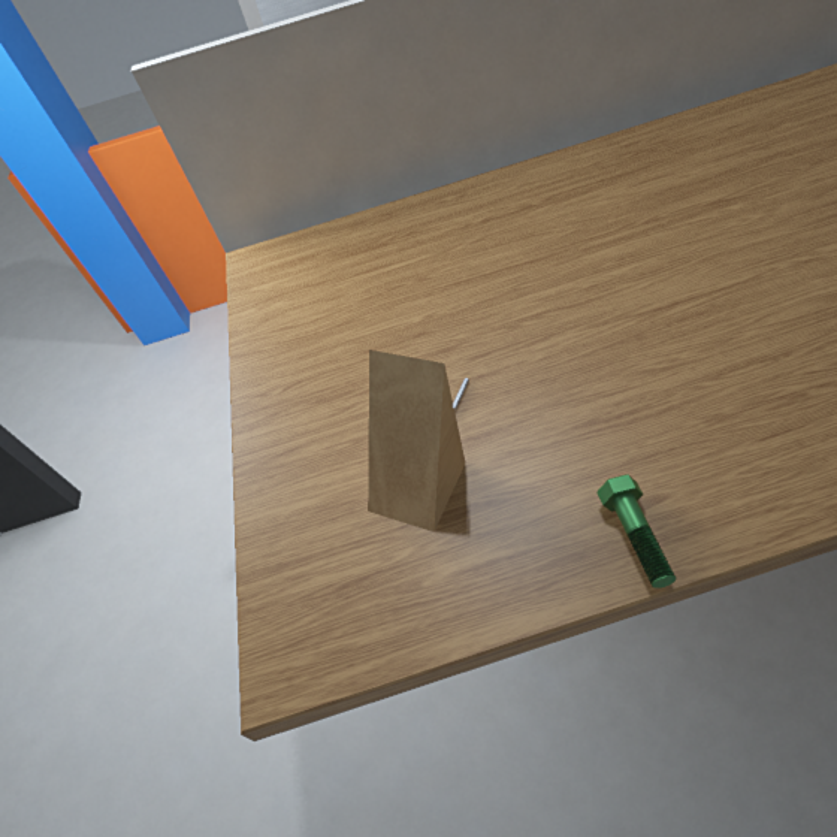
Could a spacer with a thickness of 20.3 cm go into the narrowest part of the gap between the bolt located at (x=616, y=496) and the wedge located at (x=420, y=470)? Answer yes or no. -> no
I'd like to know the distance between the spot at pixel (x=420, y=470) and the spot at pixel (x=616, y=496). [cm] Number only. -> 16.8
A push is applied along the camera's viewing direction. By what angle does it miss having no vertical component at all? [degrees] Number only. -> 49
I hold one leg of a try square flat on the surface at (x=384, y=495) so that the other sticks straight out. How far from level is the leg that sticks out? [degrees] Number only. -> 30
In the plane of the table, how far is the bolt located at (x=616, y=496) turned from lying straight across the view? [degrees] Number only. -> 80
